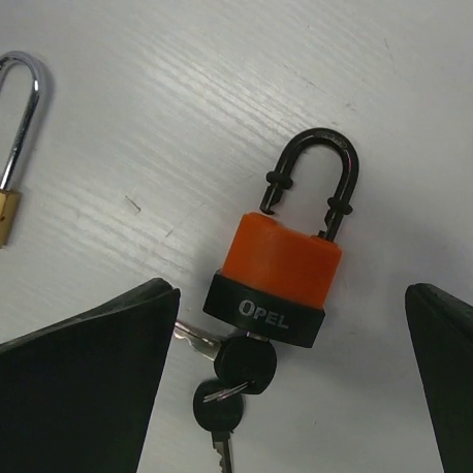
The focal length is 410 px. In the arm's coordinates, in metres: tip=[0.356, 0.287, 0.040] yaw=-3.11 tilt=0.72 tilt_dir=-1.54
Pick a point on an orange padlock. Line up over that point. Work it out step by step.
Orange padlock: at (269, 291)
Going straight down, the gripper lands at: (290, 284)
Offset right in the image ≈ -0.008 m
Offset up in the image ≈ -0.003 m
Image right, in the arm's axes = (cos(yaw), sin(yaw)) = (cos(-3.11), sin(-3.11)) = (-1.000, -0.032)
Image up, in the arm's axes = (-sin(yaw), cos(yaw)) = (0.032, -1.000)
Move = offset right × image right + offset up × image up = -0.008 × (-1.000, -0.032) + (-0.003) × (0.032, -1.000) = (0.008, 0.003) m
Target = tip + move = (0.356, 0.287) + (0.008, 0.003) = (0.364, 0.290) m
Length of the move = √(0.008² + 0.003²) = 0.009 m
Already lined up (within 0.02 m)? 0.009 < 0.02, so yes
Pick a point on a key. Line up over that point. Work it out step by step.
Key: at (218, 416)
Going straight down, the gripper lands at: (290, 284)
Offset right in the image ≈ -0.032 m
Offset up in the image ≈ -0.065 m
Image right, in the arm's axes = (cos(yaw), sin(yaw)) = (cos(-3.11), sin(-3.11)) = (-1.000, -0.032)
Image up, in the arm's axes = (-sin(yaw), cos(yaw)) = (0.032, -1.000)
Move = offset right × image right + offset up × image up = -0.032 × (-1.000, -0.032) + (-0.065) × (0.032, -1.000) = (0.030, 0.066) m
Target = tip + move = (0.356, 0.287) + (0.030, 0.066) = (0.386, 0.353) m
Length of the move = √(0.030² + 0.066²) = 0.072 m
Already lined up (within 0.02 m)? 0.072 ≥ 0.02, so no
